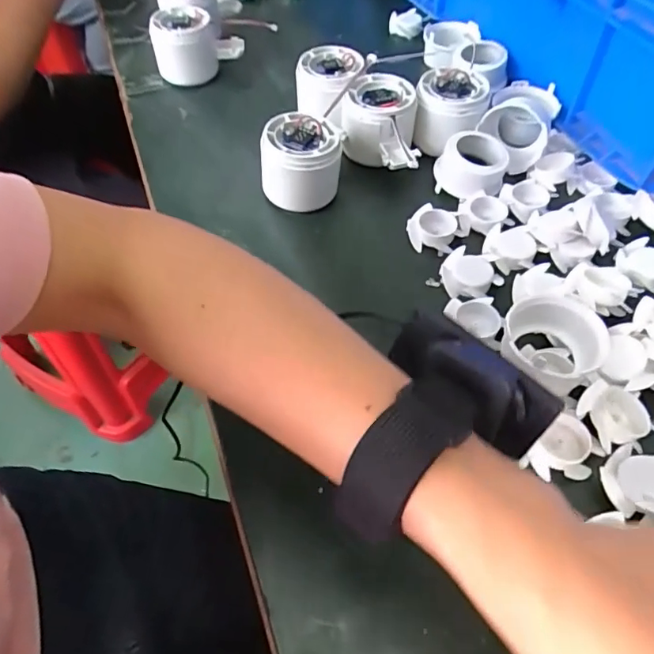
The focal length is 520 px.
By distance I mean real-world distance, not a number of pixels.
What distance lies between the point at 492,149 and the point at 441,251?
11.3 centimetres

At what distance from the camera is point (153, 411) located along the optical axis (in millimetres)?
1088

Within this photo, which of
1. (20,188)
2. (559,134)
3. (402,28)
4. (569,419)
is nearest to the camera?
(20,188)

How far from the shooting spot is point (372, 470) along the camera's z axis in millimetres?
167

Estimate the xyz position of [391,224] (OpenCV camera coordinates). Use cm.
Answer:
(4.8, -7.6, 38.4)

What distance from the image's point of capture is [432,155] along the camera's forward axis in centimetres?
42.2

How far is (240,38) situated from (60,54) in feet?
3.019

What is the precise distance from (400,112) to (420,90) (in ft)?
0.113

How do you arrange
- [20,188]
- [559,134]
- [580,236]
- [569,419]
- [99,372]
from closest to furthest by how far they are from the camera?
[20,188]
[569,419]
[580,236]
[559,134]
[99,372]

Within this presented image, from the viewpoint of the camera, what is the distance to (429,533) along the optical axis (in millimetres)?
169

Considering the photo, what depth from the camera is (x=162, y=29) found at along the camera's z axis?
456 mm

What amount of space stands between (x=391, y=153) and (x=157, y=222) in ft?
0.747

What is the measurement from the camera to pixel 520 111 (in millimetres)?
402

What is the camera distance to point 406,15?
542 mm

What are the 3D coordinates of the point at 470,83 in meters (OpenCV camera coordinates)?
(0.114, -0.194, 0.410)

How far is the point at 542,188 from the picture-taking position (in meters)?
0.395

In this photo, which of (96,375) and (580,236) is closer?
(580,236)

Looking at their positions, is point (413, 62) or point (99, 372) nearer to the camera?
point (413, 62)

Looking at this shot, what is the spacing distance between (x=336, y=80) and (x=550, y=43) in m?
0.343

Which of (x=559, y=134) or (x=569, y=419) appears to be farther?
(x=559, y=134)

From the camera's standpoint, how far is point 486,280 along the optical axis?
34.5cm

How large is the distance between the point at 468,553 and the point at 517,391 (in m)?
0.064

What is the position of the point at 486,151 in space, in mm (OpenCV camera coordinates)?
(128, -141, 416)
